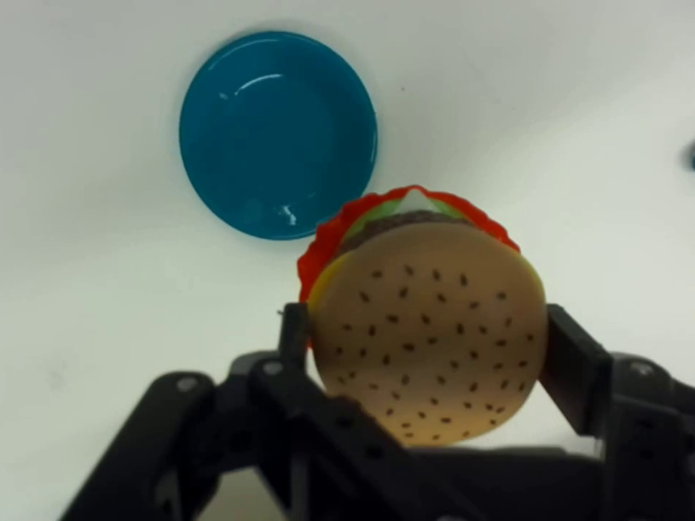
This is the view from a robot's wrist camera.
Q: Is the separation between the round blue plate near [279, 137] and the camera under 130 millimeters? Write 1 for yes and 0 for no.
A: 0
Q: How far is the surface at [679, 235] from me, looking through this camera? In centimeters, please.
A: Somewhere near 26.4 centimeters.
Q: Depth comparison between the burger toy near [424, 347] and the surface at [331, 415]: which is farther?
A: It's the burger toy near [424, 347].
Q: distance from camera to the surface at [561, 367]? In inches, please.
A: I'd say 5.7 inches.
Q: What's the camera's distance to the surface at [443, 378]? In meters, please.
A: It's 0.140 meters away.
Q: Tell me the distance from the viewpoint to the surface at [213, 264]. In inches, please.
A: It's 11.3 inches away.
